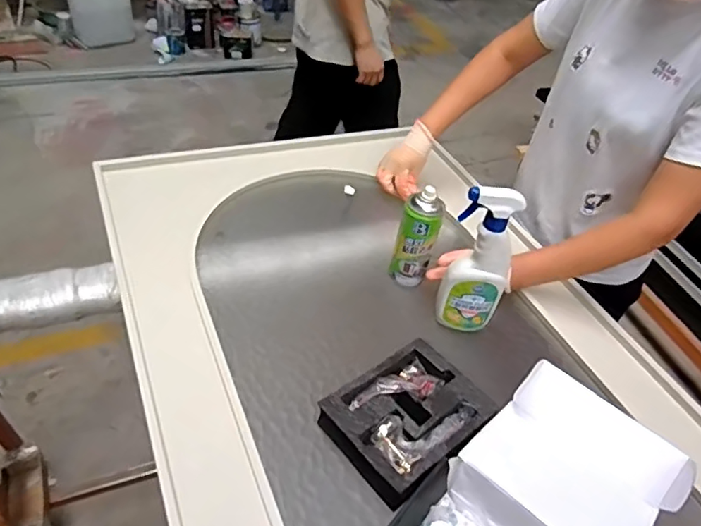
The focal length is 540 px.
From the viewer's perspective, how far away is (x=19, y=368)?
5.777 ft

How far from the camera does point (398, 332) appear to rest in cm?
85.6

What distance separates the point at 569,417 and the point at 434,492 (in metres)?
0.229

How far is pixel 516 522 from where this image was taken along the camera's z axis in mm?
646

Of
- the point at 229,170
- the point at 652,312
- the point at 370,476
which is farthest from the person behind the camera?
the point at 652,312

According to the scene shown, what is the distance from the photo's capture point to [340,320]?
0.862 m

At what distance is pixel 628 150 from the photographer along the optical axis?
2.941 ft

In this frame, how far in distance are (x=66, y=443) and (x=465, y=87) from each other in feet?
4.778

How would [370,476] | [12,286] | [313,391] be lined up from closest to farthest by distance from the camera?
[370,476] → [313,391] → [12,286]

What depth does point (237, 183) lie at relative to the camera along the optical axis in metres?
1.088

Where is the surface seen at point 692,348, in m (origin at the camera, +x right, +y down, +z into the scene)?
(1.211, 0.303, 1.924)

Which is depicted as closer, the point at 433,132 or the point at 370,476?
the point at 370,476

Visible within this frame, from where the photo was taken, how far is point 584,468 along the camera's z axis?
69.6 centimetres

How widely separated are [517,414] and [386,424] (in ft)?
0.636

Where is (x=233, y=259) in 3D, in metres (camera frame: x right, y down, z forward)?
(-0.204, -0.006, 0.953)

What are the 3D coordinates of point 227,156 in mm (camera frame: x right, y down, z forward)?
(-260, -224, 1151)

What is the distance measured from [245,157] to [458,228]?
470 mm

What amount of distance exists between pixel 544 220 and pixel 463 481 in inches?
23.94

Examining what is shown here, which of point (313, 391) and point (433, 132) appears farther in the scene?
point (433, 132)

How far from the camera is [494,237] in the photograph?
2.577 ft

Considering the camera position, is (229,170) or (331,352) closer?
(331,352)

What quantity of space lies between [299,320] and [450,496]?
1.109ft

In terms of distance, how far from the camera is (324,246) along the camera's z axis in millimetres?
993
